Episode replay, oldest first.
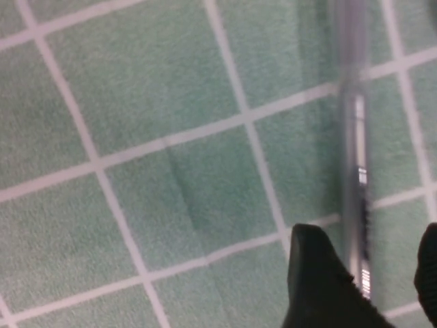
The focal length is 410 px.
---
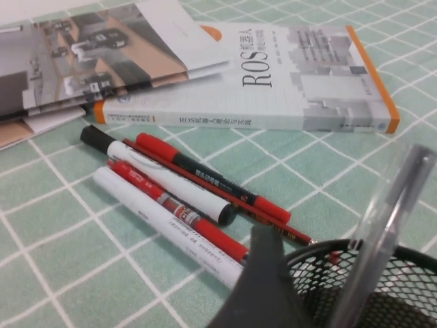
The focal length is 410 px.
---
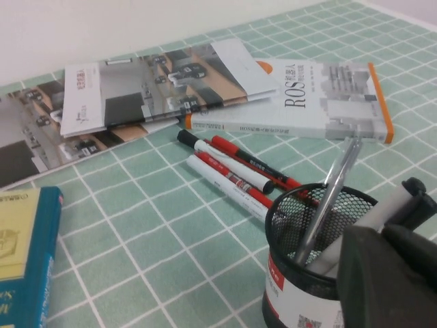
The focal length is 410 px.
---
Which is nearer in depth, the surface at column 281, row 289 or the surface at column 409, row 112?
The surface at column 281, row 289 is nearer the lens.
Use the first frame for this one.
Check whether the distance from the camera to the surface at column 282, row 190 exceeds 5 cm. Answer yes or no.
Yes.
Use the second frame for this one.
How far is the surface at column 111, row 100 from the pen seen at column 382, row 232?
~28.4 cm
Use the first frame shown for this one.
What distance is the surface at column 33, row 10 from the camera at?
Looks like 11.4 cm.
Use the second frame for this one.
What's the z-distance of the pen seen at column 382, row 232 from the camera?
Roughly 13.9 cm.
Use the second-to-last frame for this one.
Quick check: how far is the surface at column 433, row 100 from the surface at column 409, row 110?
About 3.5 cm apart.
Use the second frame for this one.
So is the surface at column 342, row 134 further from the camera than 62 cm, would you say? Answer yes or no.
No.
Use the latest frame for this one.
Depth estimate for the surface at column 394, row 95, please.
It's 59.9 cm away.
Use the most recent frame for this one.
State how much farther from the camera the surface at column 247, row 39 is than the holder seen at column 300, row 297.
51.2 cm more distance.
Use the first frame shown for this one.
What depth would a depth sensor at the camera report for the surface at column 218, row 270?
Somewhere near 13.2 cm.
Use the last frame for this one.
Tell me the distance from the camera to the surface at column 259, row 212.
I'd say 41.5 cm.
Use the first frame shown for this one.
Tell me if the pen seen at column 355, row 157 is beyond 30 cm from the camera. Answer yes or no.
No.
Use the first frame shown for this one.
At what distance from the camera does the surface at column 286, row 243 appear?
The camera is 13.0 cm from the surface at column 286, row 243.
